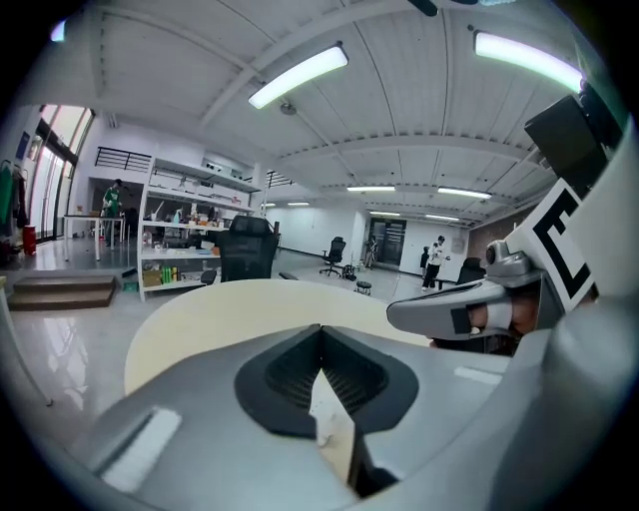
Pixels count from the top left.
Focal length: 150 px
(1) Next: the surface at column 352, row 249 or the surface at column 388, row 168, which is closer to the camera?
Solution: the surface at column 388, row 168
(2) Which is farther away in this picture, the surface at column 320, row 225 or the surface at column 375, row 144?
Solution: the surface at column 320, row 225
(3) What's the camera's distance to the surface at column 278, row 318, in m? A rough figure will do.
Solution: 0.5 m
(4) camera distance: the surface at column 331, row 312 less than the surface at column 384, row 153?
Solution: yes
